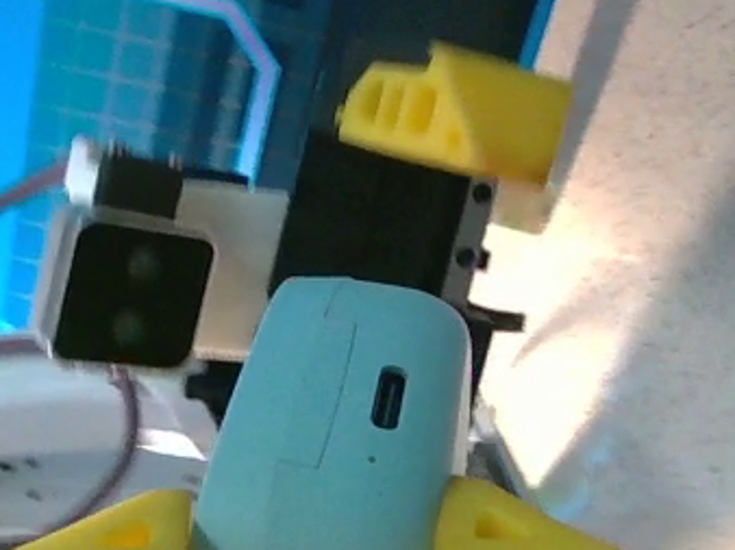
### how much farther is pixel (318,40) compared to pixel (544,490)
A rough figure will do.
183mm behind.

### Distance of pixel (177,351) from the lens? A rough figure will do.
Looks like 233mm.

### At what distance from the camera does pixel (629,440) appear? A rough figure will do.
It's about 465mm away.

### From where this photo was taken, how far away is pixel (657,409)? A rough figure will do.
About 444mm from the camera.

